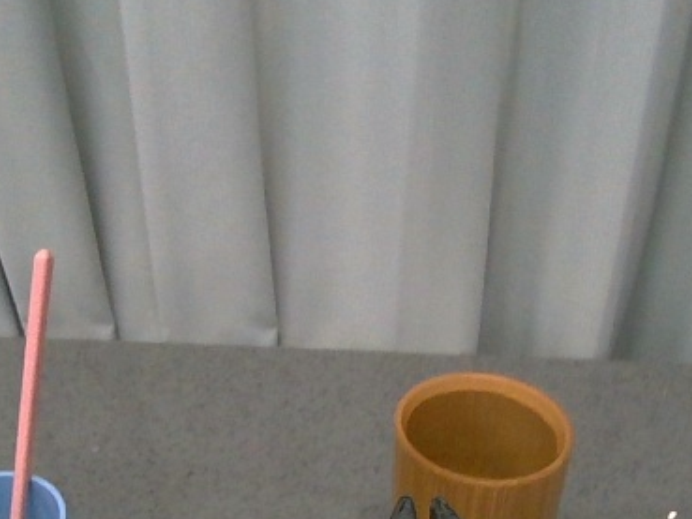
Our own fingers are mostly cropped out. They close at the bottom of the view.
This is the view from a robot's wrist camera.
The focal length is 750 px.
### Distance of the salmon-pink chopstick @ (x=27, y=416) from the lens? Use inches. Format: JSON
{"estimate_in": 11.5}

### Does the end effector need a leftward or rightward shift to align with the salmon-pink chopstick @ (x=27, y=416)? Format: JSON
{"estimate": "left"}

